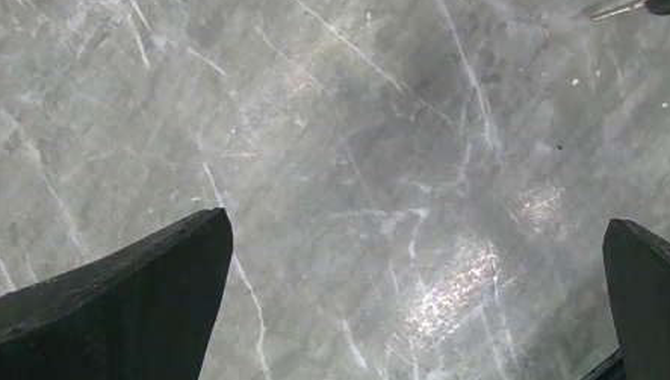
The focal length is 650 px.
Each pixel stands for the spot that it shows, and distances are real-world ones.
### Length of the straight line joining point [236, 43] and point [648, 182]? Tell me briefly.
Going straight from point [236, 43] to point [648, 182] covers 8.0 inches.

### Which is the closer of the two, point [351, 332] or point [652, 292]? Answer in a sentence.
Of point [652, 292] and point [351, 332], the one nearer the lens is point [652, 292].

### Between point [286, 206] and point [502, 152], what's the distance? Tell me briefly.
From point [286, 206] to point [502, 152] it is 4.1 inches.

